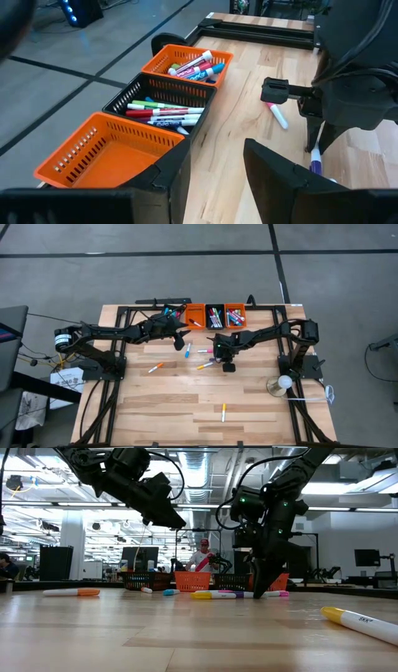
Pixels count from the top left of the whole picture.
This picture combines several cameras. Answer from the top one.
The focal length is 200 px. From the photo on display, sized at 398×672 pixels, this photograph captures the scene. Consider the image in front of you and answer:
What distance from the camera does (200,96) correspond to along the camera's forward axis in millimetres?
354

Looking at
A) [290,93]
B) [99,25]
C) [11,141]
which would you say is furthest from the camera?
[99,25]

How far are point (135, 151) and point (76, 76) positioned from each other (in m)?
2.099

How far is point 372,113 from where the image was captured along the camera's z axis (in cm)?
18.4

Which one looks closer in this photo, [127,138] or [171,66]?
[127,138]

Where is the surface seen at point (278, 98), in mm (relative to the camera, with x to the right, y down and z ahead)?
(104, -21, 265)

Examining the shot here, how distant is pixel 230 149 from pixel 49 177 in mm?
244

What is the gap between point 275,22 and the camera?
63.1cm

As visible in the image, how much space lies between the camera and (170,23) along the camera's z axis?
283.8cm

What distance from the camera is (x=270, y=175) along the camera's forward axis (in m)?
0.075

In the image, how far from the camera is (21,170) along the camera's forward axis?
1.285 metres

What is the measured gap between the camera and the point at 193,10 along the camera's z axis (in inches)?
124.60

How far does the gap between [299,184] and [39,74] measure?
269.3cm

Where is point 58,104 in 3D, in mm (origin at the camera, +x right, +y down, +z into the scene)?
(-1228, -78, 1722)

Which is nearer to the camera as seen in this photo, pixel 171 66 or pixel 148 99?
pixel 148 99

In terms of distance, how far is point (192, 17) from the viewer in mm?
2937

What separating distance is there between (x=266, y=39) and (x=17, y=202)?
0.586m

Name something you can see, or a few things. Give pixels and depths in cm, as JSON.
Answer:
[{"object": "black bin", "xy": [165, 107], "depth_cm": 35.3}, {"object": "orange bin", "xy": [106, 155], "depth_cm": 31.2}]
